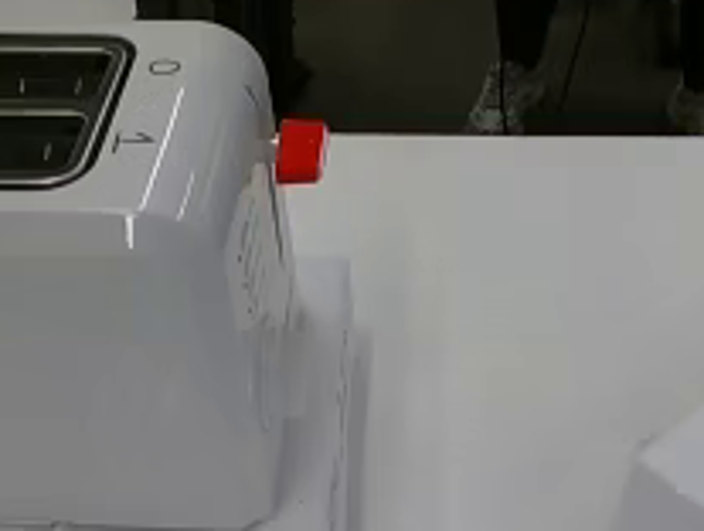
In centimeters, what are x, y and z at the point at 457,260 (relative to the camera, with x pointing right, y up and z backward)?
(6.8, 0.3, -67.1)

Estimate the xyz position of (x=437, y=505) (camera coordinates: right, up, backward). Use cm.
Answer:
(4.3, -12.3, -53.7)

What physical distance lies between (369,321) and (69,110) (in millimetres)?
277

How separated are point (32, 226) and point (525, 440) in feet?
1.020

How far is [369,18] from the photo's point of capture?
2.189m

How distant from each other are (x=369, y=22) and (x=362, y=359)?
166.7cm

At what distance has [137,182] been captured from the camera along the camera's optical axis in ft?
1.208

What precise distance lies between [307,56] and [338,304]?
159.1cm

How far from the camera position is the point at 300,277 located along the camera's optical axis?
1.926 feet

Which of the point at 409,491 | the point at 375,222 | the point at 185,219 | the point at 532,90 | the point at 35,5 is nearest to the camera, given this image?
the point at 185,219

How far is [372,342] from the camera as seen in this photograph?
62.0 centimetres

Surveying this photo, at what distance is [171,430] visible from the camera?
0.420 m

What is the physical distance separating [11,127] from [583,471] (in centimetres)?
33.6

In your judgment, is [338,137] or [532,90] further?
[532,90]

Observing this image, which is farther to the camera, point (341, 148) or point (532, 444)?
point (341, 148)

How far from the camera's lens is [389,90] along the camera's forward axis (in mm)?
1994

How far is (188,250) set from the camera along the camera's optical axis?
1.202 feet

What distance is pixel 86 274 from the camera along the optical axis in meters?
0.366

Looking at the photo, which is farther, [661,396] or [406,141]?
[406,141]

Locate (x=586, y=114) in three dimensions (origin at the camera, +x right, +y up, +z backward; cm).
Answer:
(42.6, 27.7, -190.7)

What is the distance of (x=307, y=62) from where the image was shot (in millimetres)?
2075

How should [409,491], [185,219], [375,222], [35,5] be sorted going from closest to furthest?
[185,219]
[409,491]
[375,222]
[35,5]

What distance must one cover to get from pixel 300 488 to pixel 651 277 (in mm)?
287
